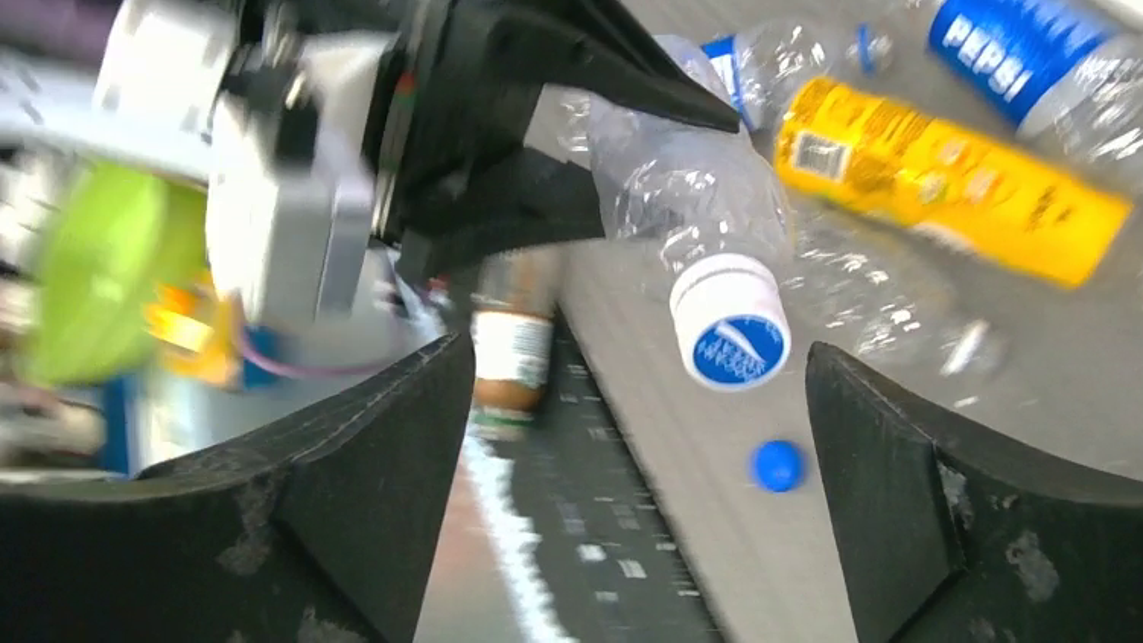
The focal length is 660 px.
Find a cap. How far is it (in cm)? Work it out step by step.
Pixel: (728, 311)
Endpoints: (714, 257), (746, 389)
Size in the image = sqrt((746 - 714)^2 + (389 - 257)^2) = 136 px
Real size ≈ 3.8 cm
Distance = focal length * real size / size in the image = 660 * 3.8 / 136 = 18.4 cm
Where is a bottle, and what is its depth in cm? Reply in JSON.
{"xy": [1064, 72], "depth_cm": 31.5}
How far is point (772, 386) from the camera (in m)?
0.412
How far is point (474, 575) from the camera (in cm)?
49.6
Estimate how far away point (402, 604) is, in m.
0.110
